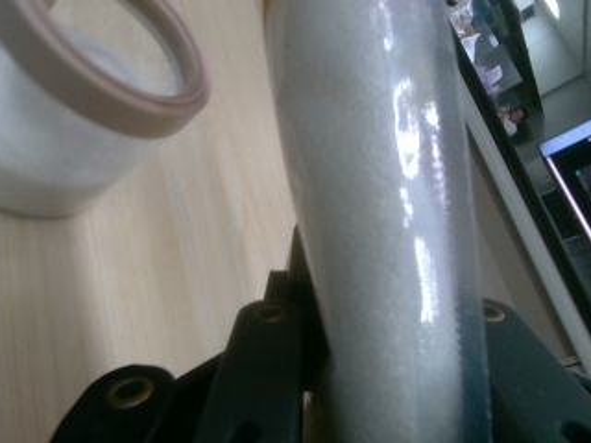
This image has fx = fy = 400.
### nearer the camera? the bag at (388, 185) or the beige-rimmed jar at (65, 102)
The bag

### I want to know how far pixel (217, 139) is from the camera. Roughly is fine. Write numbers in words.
Three hundred fourteen millimetres

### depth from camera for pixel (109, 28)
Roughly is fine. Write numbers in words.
Two hundred seventy-eight millimetres

